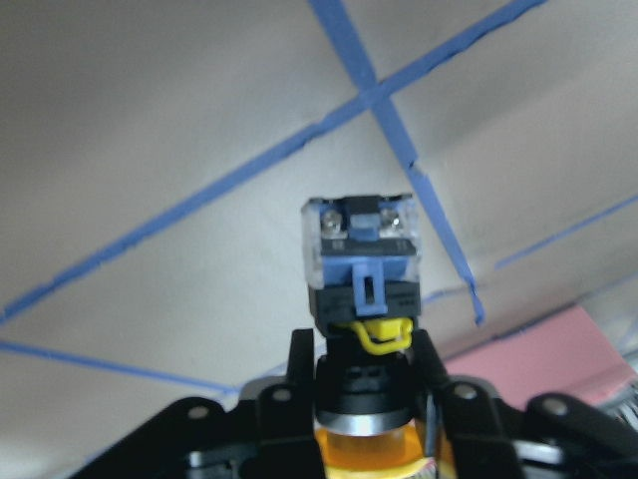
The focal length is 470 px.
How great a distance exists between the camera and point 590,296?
0.559 meters

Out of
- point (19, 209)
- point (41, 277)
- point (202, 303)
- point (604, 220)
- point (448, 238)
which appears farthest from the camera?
point (604, 220)

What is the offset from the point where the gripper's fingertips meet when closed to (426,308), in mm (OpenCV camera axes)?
(77, 24, 256)

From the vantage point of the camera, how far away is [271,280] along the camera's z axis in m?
0.289

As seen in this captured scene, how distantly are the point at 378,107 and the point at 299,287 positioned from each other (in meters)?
0.146

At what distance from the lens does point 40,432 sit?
1.217ft

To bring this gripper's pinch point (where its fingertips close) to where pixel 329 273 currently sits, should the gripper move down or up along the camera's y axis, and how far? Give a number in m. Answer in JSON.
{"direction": "up", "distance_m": 0.029}

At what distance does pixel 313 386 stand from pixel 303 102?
0.357ft

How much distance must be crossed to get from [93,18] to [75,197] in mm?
77

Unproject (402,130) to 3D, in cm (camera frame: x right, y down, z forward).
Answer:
(3.4, -4.9, 21.4)

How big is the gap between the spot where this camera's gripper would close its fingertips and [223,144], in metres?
0.097

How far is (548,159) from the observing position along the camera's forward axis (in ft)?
0.897

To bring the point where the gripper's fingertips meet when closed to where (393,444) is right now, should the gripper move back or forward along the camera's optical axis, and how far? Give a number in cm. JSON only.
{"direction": "back", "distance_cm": 2.9}

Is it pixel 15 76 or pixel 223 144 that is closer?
pixel 15 76

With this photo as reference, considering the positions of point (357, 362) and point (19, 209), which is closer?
point (357, 362)

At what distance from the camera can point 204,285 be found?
0.269m

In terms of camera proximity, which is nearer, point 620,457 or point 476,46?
point 620,457

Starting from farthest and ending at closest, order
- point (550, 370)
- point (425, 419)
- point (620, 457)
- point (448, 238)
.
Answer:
point (550, 370), point (448, 238), point (425, 419), point (620, 457)

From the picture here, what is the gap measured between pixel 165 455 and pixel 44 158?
0.125 meters

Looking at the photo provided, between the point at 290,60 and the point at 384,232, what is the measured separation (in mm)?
78

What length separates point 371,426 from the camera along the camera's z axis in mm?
124

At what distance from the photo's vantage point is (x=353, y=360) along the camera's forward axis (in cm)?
12.7

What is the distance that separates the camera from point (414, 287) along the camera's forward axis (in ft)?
0.416

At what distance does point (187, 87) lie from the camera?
0.531 ft

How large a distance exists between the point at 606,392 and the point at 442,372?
510 millimetres

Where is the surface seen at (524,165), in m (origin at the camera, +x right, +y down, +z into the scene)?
(0.115, -0.042, 0.270)

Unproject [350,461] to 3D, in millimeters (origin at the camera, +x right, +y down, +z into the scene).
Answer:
(6, 61, 127)
